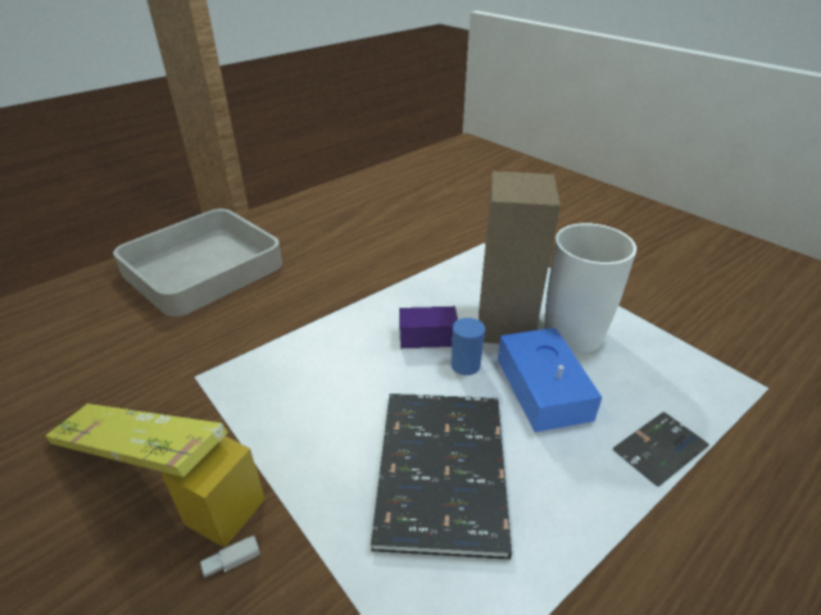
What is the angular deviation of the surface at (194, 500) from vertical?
1°
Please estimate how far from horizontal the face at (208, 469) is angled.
0°
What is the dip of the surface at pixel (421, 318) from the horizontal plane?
0°
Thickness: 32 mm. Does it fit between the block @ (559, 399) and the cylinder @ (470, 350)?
no
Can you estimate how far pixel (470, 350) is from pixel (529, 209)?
164 mm
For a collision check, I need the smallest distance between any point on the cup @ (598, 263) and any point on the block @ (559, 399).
7 mm
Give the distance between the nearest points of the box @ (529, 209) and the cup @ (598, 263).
8 mm
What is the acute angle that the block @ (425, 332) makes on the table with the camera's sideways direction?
3°
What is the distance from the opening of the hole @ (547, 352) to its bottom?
4 mm
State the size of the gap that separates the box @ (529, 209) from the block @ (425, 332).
25 mm
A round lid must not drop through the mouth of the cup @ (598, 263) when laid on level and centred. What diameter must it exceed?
80 mm
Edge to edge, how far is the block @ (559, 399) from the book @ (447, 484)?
24 mm
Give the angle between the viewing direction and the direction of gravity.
52°
